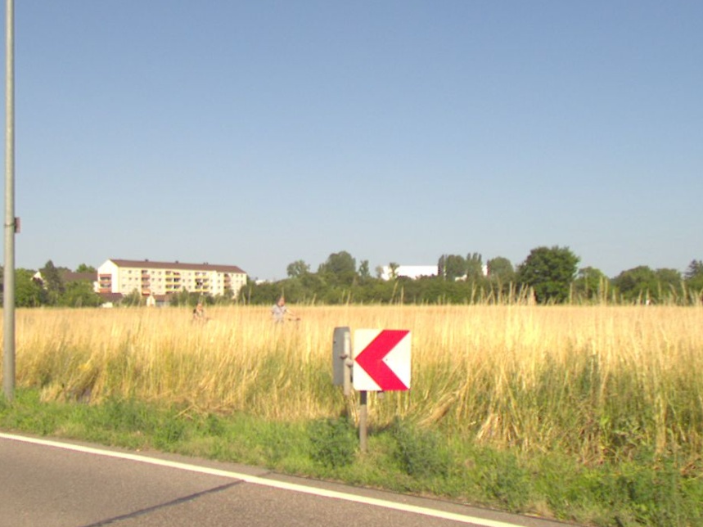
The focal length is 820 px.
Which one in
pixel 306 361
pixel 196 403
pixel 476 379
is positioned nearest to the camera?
pixel 476 379

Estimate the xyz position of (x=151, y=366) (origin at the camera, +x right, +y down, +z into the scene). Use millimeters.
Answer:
(-2761, 1374, 10982)

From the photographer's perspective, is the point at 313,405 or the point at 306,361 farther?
the point at 306,361

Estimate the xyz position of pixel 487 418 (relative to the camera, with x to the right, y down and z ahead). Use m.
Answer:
(1.25, 1.41, 7.85)

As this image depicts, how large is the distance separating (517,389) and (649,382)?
4.06ft

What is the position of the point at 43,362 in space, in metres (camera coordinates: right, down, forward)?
(-4.59, 1.44, 11.70)

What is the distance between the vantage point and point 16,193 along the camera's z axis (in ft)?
33.6

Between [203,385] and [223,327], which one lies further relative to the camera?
[223,327]

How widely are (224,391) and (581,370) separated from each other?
3.93 m

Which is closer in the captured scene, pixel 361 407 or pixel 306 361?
pixel 361 407

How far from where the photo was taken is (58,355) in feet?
38.6

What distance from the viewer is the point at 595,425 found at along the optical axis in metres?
7.18

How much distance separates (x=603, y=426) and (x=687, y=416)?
645 millimetres

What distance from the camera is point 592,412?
7.33 m

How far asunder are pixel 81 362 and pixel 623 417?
781cm

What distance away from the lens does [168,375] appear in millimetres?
10038

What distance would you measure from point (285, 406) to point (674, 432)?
13.7 ft

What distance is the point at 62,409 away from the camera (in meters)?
9.76

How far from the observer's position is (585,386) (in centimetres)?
771

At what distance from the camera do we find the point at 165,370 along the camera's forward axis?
1018 cm

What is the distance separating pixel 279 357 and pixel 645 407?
17.5 feet

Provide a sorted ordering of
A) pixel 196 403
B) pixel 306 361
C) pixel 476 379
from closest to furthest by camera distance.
pixel 476 379 < pixel 196 403 < pixel 306 361

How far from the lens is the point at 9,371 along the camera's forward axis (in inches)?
477
